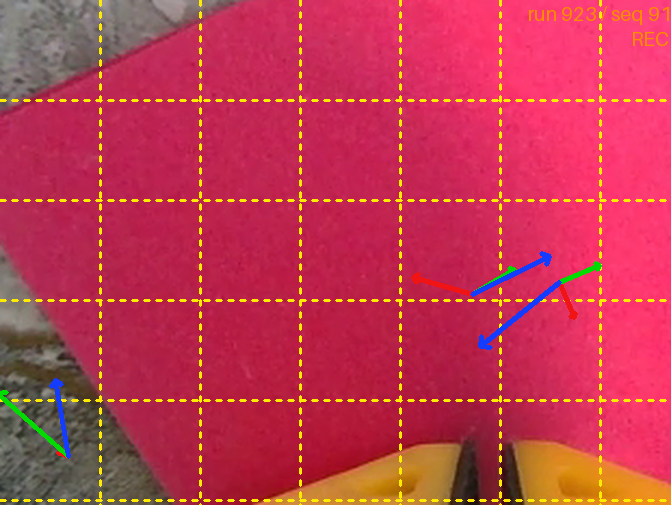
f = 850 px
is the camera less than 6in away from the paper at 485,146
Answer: Yes
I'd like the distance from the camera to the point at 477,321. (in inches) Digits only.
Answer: 3.5
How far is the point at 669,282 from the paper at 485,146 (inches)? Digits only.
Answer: 1.2
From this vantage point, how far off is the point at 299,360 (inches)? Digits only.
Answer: 3.3
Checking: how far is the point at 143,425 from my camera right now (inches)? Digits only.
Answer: 3.2
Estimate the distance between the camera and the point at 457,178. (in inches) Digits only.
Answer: 3.2
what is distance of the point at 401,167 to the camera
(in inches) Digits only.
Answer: 3.1
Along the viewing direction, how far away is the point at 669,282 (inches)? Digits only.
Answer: 3.8
